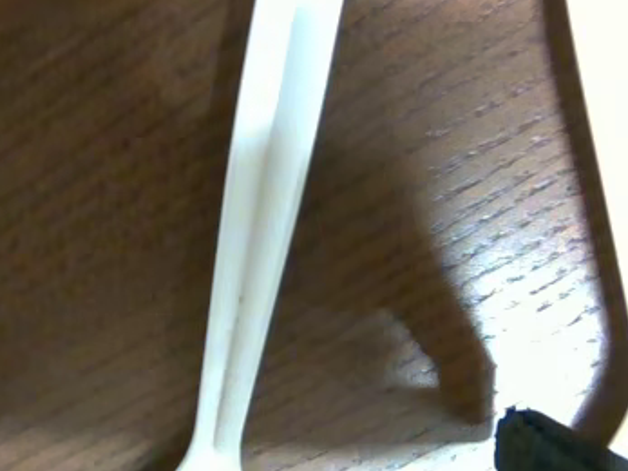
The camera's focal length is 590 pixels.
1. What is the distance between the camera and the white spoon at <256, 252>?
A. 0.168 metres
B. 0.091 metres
B
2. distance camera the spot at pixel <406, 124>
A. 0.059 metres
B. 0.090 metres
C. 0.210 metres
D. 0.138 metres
B
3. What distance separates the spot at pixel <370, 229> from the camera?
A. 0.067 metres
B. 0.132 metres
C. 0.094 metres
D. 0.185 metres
C
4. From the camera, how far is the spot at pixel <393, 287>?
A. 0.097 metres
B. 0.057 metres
A
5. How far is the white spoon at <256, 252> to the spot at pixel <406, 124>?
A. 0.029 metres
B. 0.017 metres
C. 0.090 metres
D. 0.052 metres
A
